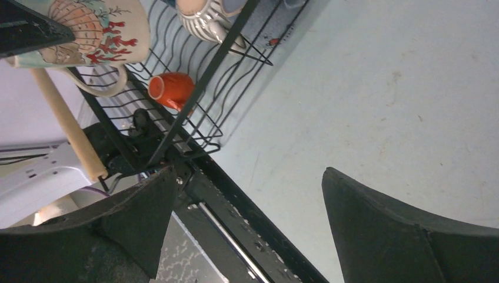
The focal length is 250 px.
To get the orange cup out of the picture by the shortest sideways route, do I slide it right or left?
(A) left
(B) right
A

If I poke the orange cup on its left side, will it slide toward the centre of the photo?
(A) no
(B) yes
B

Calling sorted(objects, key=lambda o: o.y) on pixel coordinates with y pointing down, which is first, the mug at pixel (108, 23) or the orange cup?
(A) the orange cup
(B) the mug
B

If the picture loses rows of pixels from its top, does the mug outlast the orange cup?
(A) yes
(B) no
B

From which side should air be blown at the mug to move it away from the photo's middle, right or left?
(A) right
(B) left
A

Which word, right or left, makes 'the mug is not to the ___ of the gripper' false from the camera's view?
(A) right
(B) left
B

